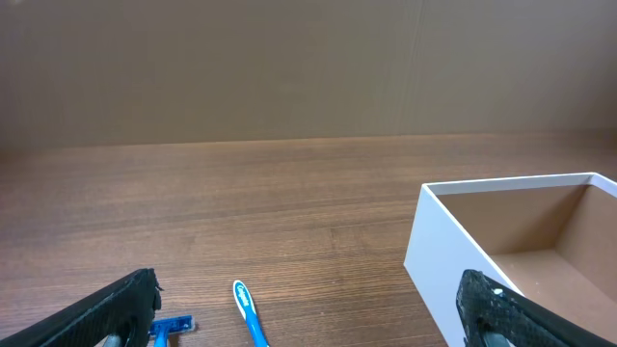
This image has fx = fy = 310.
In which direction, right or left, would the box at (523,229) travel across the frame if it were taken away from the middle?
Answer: right
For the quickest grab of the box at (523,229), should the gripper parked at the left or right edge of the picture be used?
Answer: right
